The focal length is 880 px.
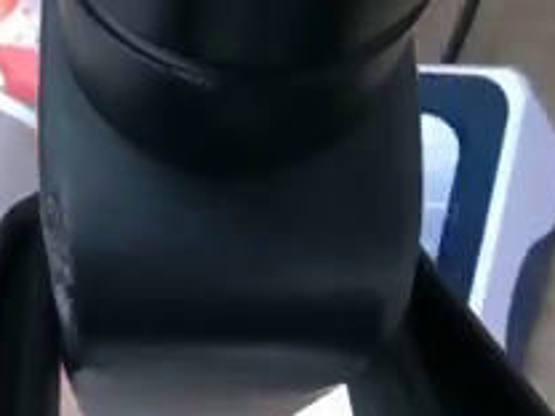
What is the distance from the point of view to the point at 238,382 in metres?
0.101

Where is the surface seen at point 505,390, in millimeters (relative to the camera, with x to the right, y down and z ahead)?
(23, 19, 96)

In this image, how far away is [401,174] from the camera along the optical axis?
0.088 m

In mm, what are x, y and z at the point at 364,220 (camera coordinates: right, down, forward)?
(8, 1, 87)

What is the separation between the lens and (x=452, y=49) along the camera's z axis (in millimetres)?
331

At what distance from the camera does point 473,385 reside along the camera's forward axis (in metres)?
0.098

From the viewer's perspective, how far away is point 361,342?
9.1 centimetres

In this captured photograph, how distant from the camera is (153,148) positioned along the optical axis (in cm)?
8.1

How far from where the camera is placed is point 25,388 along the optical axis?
0.291 ft

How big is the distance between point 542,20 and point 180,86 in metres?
0.278

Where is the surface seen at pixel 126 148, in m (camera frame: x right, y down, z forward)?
(-0.015, -0.006, 0.082)

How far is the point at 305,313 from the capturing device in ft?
0.288

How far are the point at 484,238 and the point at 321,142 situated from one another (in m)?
0.152

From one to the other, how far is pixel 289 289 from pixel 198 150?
1.7 cm

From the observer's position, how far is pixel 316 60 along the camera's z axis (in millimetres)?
68
